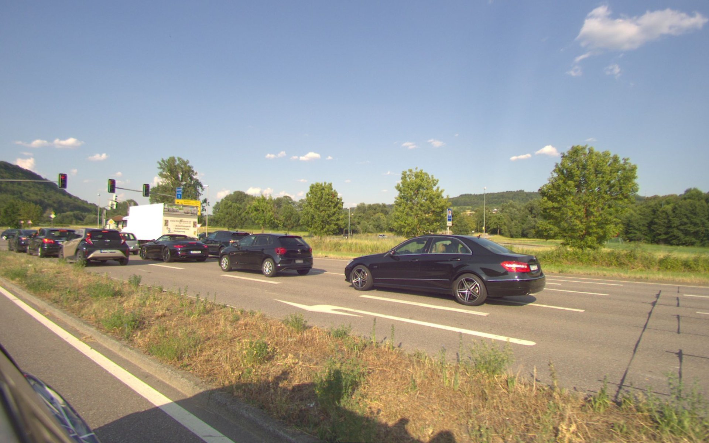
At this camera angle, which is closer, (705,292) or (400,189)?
(705,292)

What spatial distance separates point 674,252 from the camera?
54.3 ft

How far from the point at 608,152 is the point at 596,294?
22.4 m

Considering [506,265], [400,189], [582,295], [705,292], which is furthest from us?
[400,189]

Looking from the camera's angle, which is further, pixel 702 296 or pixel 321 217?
pixel 321 217

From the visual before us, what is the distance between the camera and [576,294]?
32.1 ft

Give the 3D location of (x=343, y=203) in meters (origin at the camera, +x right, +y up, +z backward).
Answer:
(-0.71, 2.12, -49.67)

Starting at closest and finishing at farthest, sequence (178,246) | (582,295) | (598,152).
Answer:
(582,295)
(178,246)
(598,152)

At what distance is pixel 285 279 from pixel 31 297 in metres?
6.35

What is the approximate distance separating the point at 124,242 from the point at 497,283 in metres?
14.5

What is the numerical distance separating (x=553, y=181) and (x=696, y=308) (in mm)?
23396

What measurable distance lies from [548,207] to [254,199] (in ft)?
171

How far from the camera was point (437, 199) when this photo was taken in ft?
122

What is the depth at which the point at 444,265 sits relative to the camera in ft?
25.9

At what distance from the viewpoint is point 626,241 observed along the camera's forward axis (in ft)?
59.7

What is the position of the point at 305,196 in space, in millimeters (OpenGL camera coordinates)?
(-5790, 3148, -49698)

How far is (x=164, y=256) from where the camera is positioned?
17.5 metres

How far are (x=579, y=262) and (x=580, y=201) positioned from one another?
9.81 meters

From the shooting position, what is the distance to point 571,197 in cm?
2748

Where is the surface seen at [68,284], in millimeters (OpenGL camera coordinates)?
(-6560, -1463, -8599)

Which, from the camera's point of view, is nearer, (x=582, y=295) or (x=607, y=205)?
(x=582, y=295)

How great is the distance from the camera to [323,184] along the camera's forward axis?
165 feet

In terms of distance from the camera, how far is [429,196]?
120 feet
